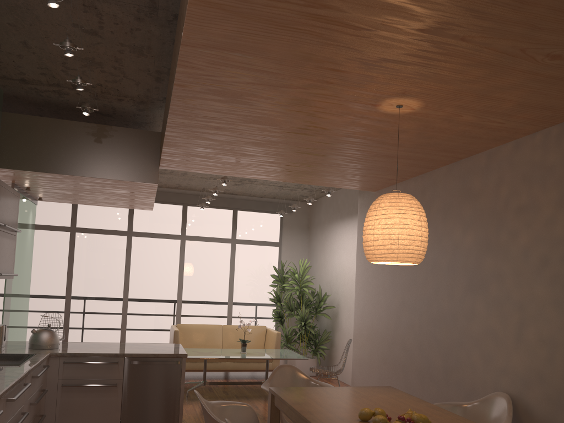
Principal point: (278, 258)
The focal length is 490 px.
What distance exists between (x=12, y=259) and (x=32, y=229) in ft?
9.32

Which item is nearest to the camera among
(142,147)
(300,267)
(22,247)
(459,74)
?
(459,74)

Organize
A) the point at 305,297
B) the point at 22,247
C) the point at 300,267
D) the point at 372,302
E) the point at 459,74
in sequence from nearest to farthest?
the point at 459,74, the point at 372,302, the point at 22,247, the point at 300,267, the point at 305,297

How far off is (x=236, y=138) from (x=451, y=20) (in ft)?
7.26

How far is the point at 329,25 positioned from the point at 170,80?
1.71 metres

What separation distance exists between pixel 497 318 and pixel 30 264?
5925mm

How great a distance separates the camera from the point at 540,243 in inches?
136

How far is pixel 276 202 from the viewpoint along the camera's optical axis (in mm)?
10251

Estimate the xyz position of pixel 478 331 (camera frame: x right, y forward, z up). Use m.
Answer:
(1.65, 4.02, -0.60)

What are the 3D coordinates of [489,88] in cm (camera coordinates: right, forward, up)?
(123, 284, 99)

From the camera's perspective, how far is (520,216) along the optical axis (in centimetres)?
365

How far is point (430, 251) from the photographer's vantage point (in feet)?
15.6

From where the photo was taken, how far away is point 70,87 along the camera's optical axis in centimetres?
470

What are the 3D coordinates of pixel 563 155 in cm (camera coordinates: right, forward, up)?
(194, 330, 70)

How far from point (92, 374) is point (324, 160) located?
9.49ft

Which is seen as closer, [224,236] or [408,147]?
[408,147]

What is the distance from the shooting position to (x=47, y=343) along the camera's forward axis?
4438 millimetres

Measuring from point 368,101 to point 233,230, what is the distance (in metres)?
7.01

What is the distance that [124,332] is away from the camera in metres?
9.30

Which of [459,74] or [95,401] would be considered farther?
[95,401]

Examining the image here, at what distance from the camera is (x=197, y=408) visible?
6059mm

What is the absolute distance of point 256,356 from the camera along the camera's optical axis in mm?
6901

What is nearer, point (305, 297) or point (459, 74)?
point (459, 74)
